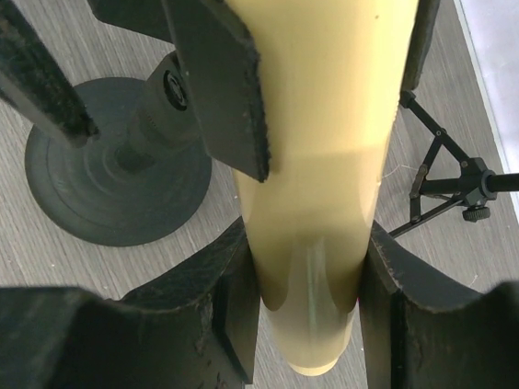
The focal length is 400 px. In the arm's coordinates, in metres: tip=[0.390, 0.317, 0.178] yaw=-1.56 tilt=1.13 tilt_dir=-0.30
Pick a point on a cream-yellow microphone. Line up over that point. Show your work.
Cream-yellow microphone: pixel (324, 0)
Going straight down, the gripper lands at: (188, 228)
Offset right in the image: about -0.054 m (as if seen from straight overhead; perspective puts the point's pixel right of the landing spot)
Offset up in the image: about 0.026 m
Image right, in the arm's axes = (cos(yaw), sin(yaw)) = (cos(-1.56), sin(-1.56)) = (0.011, -1.000)
Image up, in the arm's axes = (-sin(yaw), cos(yaw)) = (1.000, 0.011)
Move = offset right * image right + offset up * image up = -0.054 * (0.011, -1.000) + 0.026 * (1.000, 0.011) = (0.025, 0.054) m
Goal = tip + move = (0.390, 0.317) + (0.025, 0.054) = (0.415, 0.371) m
Distance to move = sqrt(0.025^2 + 0.054^2) = 0.060 m
Lined up before moving (within 0.02 m)? 0.060 >= 0.02, so no
